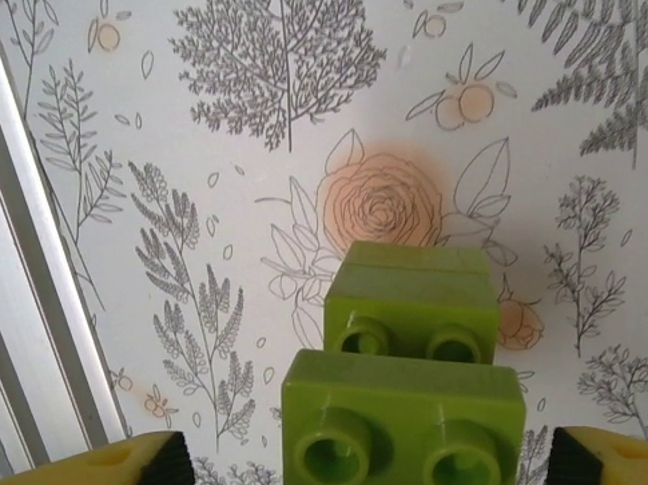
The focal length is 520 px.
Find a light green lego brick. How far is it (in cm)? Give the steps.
Location: (401, 446)
Edge pixels: (283, 463), (516, 463)
Apparent span = 516 - 283 = 233 px
Physical span: about 3.5 cm
Distance = focal length * physical span / apparent span = 520 * 3.5 / 233 = 7.8 cm
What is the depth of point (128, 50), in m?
0.161
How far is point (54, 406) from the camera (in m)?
0.207
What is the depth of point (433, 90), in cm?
15.3
